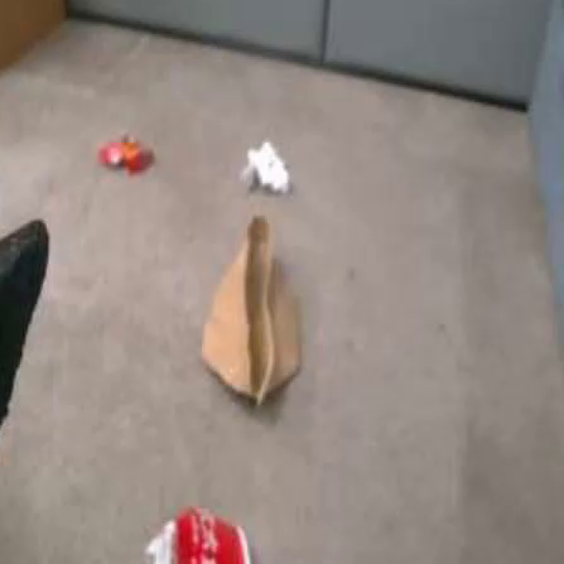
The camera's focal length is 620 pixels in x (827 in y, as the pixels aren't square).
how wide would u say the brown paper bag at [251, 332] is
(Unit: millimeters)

Roughly 98 mm.

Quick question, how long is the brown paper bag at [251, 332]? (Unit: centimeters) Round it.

Maybe 18 cm.

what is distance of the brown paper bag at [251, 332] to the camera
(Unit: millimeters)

It's 634 mm away.

